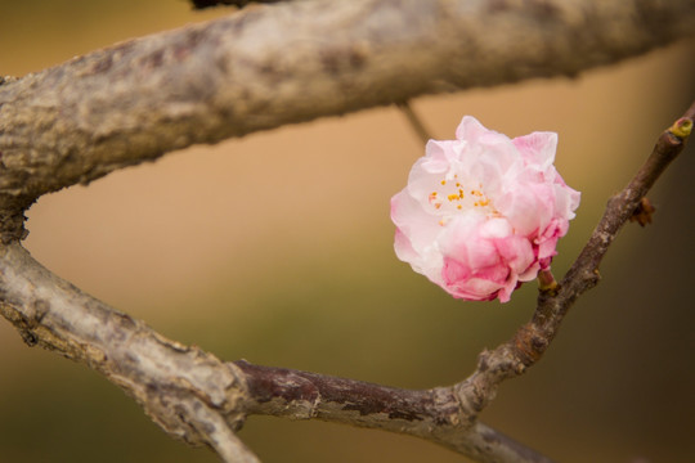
What's the z-distance of the pink flower at pixel x=483, y=211 from the camera (centimeters)? approximately 18.4 cm
What's the minimum gripper opening that fits around the pink flower at pixel x=483, y=211 (centimeters)? approximately 3.3 cm
Report the depth value at the flower center at pixel x=460, y=199. [centimeters] approximately 18.6 cm
What is the length of the flower center at pixel x=460, y=199 at its widest or tallest, whichever is longer (centimeters)? approximately 1.1 cm
